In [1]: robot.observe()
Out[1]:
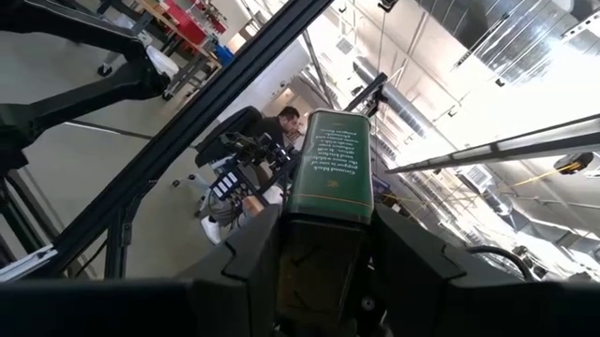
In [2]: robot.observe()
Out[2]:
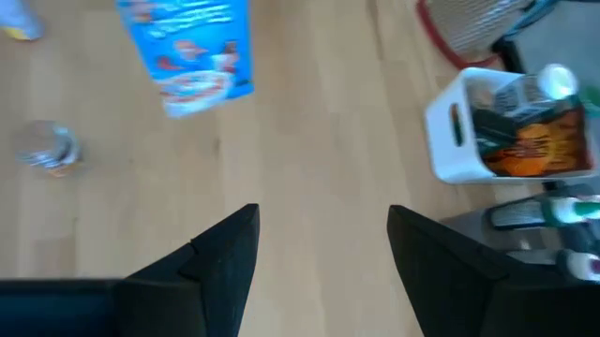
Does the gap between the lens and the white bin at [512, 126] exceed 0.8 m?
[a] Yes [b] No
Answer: [b] No
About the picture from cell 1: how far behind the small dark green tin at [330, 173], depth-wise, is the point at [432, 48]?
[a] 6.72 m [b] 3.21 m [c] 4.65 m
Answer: [b] 3.21 m
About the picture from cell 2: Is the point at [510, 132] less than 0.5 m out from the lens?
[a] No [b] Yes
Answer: [b] Yes
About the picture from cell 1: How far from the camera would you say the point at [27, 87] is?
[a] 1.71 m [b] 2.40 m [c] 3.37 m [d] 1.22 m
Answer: [b] 2.40 m
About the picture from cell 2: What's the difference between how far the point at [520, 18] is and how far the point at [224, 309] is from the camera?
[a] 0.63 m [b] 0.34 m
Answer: [b] 0.34 m
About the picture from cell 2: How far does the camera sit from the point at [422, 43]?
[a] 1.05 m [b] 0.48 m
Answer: [b] 0.48 m
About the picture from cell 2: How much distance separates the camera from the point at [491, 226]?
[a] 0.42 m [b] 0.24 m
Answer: [a] 0.42 m
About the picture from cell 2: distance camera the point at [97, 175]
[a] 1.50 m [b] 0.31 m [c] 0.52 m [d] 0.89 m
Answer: [b] 0.31 m
